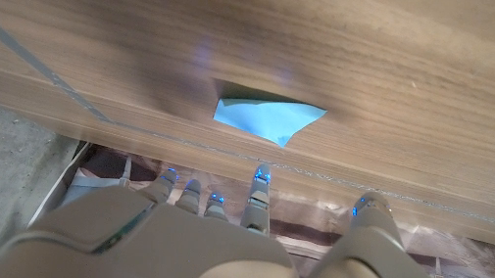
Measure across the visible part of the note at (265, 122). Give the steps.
True span ~ 8.4 cm
Endpoints: (214, 119), (305, 126)
Span in the image = sqrt((305 - 214)**2 + (126 - 119)**2) = 91 px
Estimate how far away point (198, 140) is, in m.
0.30
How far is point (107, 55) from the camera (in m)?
0.15
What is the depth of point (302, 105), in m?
0.15
